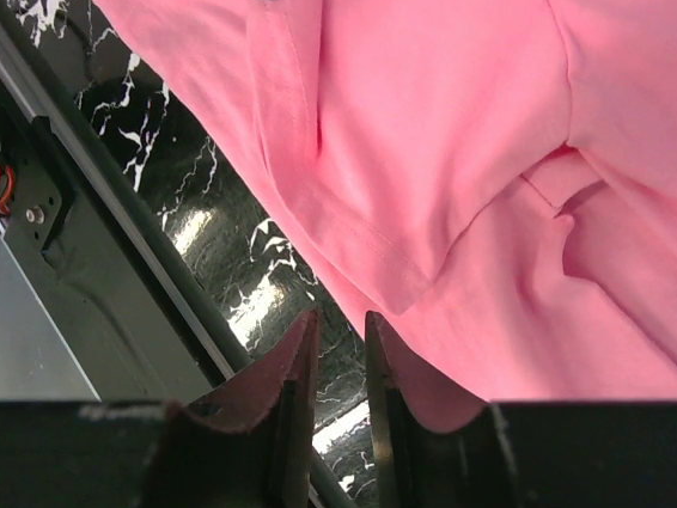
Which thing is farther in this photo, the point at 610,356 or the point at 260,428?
the point at 610,356

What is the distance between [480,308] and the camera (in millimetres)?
195

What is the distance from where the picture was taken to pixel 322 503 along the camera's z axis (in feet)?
0.901

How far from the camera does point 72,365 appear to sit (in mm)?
390

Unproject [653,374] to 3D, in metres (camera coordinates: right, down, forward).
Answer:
(0.114, 0.044, 0.165)

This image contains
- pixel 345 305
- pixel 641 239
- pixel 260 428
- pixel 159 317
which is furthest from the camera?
pixel 159 317

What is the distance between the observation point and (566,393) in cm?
18.1

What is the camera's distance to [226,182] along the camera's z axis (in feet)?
0.872

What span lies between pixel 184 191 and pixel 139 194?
0.144 feet

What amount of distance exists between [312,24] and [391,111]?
51mm

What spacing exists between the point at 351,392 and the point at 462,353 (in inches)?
2.79

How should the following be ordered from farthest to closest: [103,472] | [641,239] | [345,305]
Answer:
[345,305], [641,239], [103,472]

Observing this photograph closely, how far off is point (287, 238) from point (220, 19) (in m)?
0.115

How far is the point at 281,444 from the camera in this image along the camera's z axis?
3.47 inches

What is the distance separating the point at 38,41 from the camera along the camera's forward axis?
0.336 metres

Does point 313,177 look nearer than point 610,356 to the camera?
No

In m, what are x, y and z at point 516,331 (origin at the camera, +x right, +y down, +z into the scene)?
(0.072, 0.031, 0.187)

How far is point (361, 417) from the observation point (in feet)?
0.805

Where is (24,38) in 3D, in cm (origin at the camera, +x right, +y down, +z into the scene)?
(-23.0, -15.8, 34.5)

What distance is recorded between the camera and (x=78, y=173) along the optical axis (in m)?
0.344

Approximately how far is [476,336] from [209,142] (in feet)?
0.585

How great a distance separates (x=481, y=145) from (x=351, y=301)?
8.9 centimetres

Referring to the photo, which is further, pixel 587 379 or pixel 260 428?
pixel 587 379
